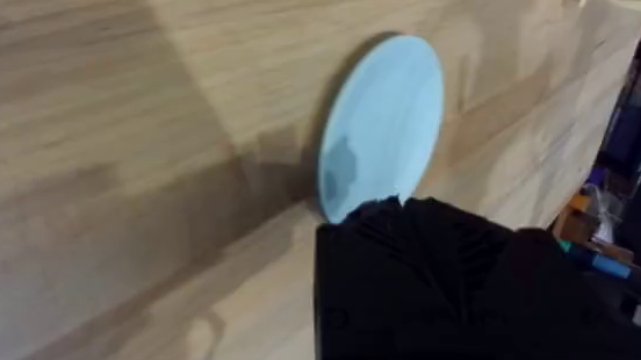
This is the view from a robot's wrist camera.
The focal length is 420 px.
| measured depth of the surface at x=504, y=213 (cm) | 52.6 |
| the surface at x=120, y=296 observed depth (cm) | 15.1 |
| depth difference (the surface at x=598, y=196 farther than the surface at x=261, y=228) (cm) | 189.7 |
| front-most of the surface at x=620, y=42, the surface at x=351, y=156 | surface at x=351, y=156 |
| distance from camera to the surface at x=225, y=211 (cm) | 17.6 |
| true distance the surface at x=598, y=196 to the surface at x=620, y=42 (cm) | 166.5 |
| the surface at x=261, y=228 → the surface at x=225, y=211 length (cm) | 2.6 |
